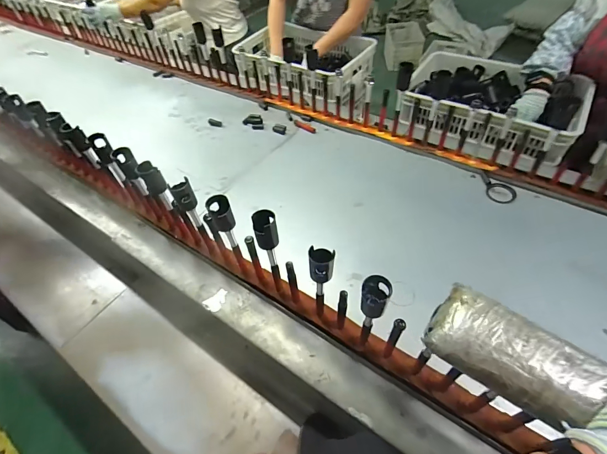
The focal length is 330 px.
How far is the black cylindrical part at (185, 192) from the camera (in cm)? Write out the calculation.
Edges: (178, 183), (191, 210)
Real span ≈ 6.3 cm
Apparent span = sqrt((191 - 178)^2 + (210 - 183)^2) = 30 px
Distance from the camera = focal length * real span / apparent span = 330 * 6.3 / 30 = 69.3 cm
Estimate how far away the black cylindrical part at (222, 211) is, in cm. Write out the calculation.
Edges: (214, 195), (226, 232)
Real span ≈ 7.8 cm
Apparent span = sqrt((226 - 214)^2 + (232 - 195)^2) = 39 px
Distance from the camera = focal length * real span / apparent span = 330 * 7.8 / 39 = 66.0 cm
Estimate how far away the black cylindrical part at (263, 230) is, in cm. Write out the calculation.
Edges: (262, 209), (268, 250)
Real span ≈ 7.5 cm
Apparent span = sqrt((268 - 262)^2 + (250 - 209)^2) = 41 px
Distance from the camera = focal length * real span / apparent span = 330 * 7.5 / 41 = 60.4 cm
